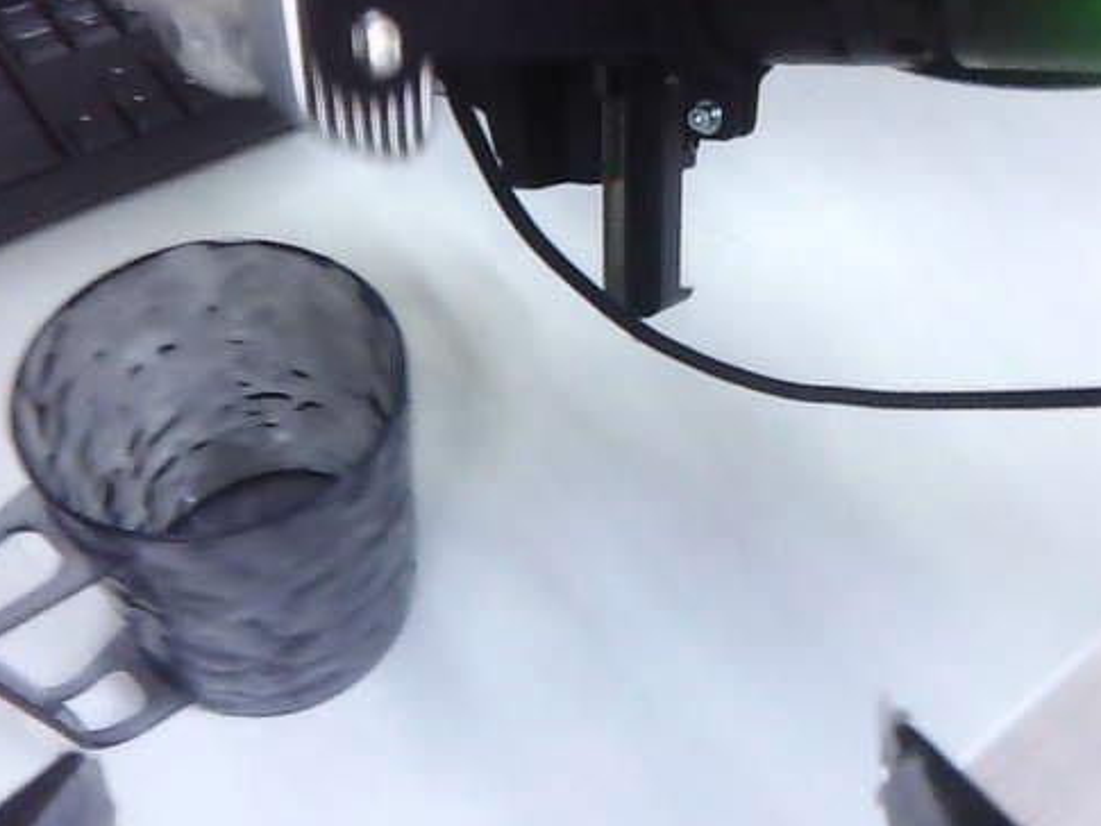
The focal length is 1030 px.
Input: Tell me how far into the scene the cup sits, measured from the camera. Give it in centimeters.
Output: About 29.6 centimeters.
Input: What width must the gripper clear to close on the cup (centimeters)?
Output: roughly 10.5 centimeters
